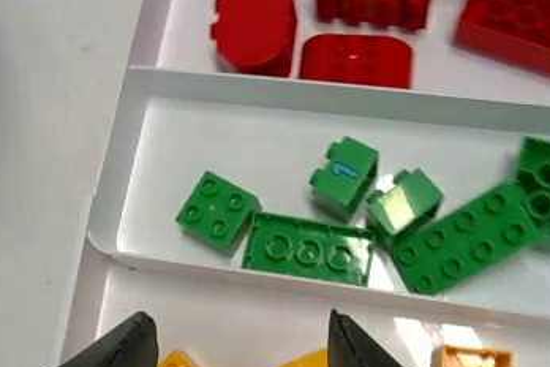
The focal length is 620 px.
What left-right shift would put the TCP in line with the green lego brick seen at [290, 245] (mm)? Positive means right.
17
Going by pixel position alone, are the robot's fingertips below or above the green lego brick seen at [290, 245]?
below
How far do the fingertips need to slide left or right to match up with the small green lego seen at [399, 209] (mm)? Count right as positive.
67
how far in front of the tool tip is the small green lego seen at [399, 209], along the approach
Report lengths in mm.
121
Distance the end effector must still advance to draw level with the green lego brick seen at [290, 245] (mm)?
123
